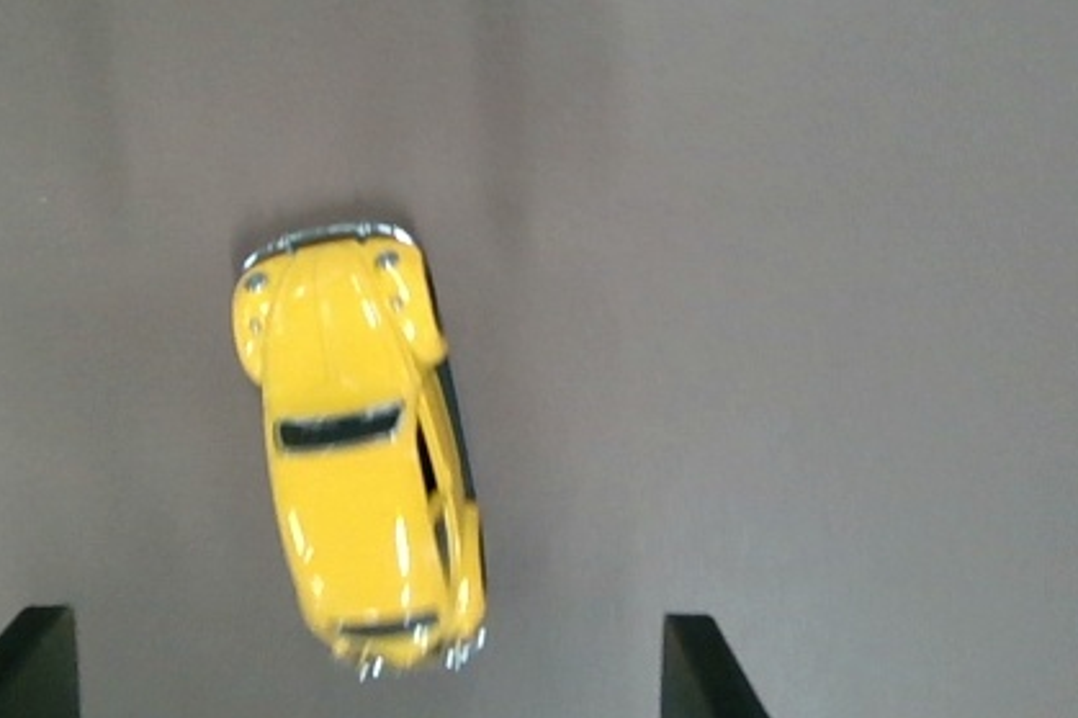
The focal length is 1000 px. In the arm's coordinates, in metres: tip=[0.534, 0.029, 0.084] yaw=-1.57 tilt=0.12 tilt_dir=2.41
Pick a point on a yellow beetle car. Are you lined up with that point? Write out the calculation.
Yellow beetle car: pixel (361, 464)
Spot straight below the gripper: (409, 503)
Gap right in the image ≈ -0.010 m
Gap up in the image ≈ 0.009 m
Image right, in the arm's axes = (cos(yaw), sin(yaw)) = (cos(-1.57), sin(-1.57)) = (0.001, -1.000)
Image up, in the arm's axes = (-sin(yaw), cos(yaw)) = (1.000, 0.001)
Move = gap right × image right + gap up × image up = -0.010 × (0.001, -1.000) + 0.009 × (1.000, 0.001) = (0.009, 0.010) m
Goal = tip + move = (0.534, 0.029) + (0.009, 0.010) = (0.543, 0.039) m
Distance to move = √(0.009² + 0.010²) = 0.013 m
Lined up (within 0.02 m)? 0.013 < 0.02, so yes
